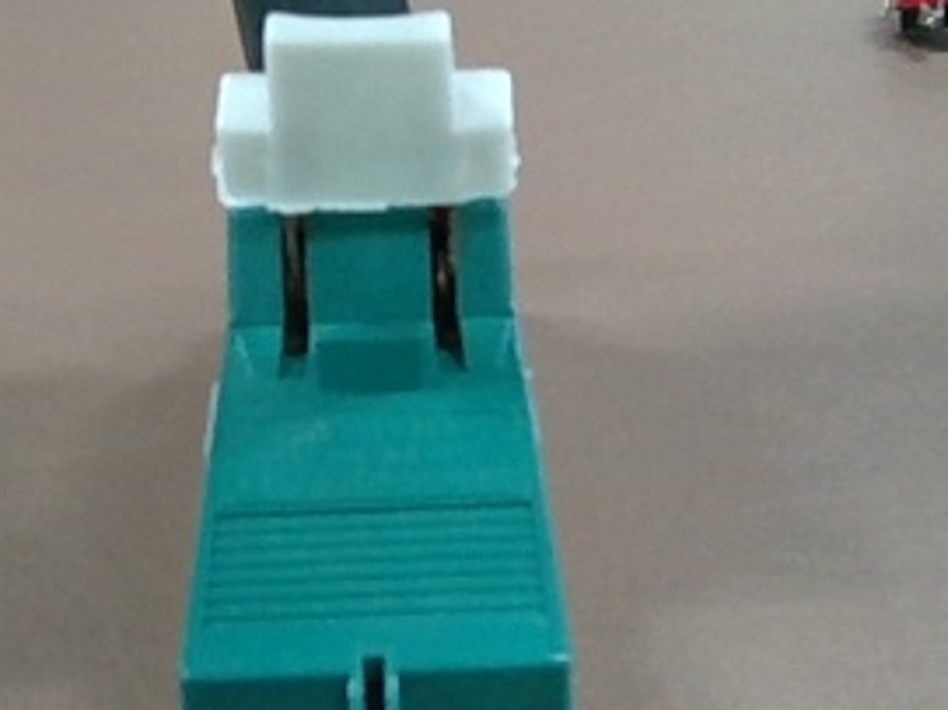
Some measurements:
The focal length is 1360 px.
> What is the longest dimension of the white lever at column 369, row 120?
around 4.1 cm
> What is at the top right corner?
A small red and black object, partly cut off
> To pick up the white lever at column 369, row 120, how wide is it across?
around 2.6 cm
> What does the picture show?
A teal plastic device with a white block-shaped part on two dark metal strips stands on a plain brownish-grey surface, with part of a small red and black object in the corner.
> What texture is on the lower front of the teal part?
Horizontal ridges
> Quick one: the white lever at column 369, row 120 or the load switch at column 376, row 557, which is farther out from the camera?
the white lever
